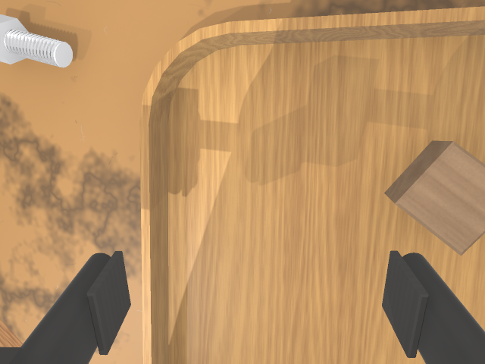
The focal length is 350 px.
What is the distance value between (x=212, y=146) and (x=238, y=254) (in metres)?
0.051

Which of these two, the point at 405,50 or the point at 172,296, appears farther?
the point at 172,296

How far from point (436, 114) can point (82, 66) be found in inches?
6.27

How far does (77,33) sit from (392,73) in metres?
0.145

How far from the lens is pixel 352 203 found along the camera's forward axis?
14.5 cm

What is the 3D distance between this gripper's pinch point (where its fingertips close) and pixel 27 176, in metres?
0.146

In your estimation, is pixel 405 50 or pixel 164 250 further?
pixel 164 250

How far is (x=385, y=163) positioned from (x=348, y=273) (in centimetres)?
4.8

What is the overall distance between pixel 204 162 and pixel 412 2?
0.342 feet

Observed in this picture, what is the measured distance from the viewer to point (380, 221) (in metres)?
0.143

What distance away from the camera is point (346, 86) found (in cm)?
14.0

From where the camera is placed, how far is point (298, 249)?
0.501 feet

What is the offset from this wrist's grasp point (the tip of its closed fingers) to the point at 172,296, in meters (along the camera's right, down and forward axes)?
(-0.038, 0.026, 0.062)

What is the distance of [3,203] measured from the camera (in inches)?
7.60

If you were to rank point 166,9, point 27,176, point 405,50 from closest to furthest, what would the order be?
point 405,50, point 166,9, point 27,176

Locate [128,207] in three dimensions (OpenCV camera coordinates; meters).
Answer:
(-0.057, 0.013, 0.174)

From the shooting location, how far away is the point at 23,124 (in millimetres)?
184

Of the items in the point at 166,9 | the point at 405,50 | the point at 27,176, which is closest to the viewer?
the point at 405,50

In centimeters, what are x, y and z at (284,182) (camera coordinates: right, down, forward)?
(1.8, 0.0, 15.1)

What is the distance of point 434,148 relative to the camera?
0.405 ft

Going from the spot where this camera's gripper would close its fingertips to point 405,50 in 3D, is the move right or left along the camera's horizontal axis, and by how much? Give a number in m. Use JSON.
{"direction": "right", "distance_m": 0.058}

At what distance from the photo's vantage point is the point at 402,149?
13.8 centimetres

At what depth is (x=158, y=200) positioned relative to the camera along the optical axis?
15.6cm

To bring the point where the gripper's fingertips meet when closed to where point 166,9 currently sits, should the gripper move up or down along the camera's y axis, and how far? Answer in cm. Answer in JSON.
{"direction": "up", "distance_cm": 10.7}

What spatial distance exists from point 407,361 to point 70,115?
192 mm

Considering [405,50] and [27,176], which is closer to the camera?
[405,50]

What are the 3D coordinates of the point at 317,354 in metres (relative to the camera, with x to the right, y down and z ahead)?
(0.033, 0.077, 0.156)
